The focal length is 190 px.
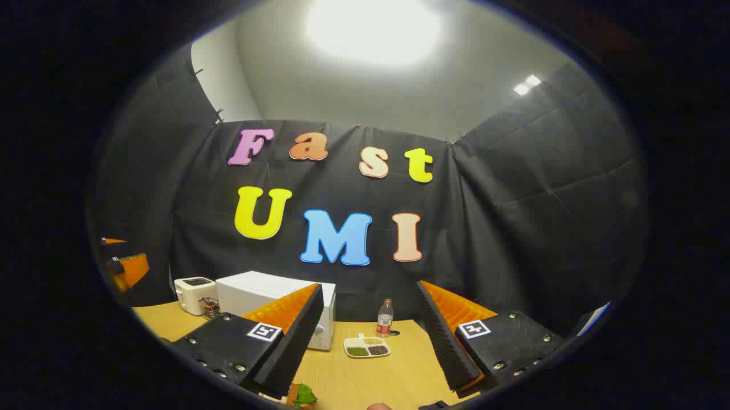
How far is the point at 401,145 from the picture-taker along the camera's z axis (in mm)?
1156

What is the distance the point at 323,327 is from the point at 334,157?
0.964 meters

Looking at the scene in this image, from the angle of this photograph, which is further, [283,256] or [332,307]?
[283,256]

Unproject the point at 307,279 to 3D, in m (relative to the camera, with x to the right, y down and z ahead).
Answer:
(-0.305, 0.410, 0.834)

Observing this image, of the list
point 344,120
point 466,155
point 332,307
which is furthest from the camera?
point 344,120

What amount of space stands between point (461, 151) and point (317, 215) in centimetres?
102.8

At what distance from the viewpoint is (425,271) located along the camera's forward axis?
3.082 feet

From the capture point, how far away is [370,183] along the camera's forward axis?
1.034 m

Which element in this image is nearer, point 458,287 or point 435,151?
point 458,287

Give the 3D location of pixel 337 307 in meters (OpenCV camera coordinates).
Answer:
(-0.154, 0.583, 0.817)

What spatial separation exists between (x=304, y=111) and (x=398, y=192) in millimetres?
2125

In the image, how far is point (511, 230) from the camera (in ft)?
2.099

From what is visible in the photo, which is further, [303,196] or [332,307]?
[303,196]

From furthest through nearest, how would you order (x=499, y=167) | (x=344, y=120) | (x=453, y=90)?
(x=344, y=120)
(x=453, y=90)
(x=499, y=167)

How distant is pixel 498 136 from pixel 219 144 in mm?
1751

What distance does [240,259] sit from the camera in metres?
0.783

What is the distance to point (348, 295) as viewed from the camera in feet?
2.779

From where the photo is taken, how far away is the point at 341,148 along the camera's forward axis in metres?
1.056

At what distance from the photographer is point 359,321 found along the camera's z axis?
2.646ft

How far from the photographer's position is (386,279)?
0.903 meters

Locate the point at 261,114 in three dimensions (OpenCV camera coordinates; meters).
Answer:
(-1.572, -1.598, 2.052)

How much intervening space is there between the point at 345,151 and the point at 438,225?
2.461ft

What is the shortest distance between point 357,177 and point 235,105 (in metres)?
2.015
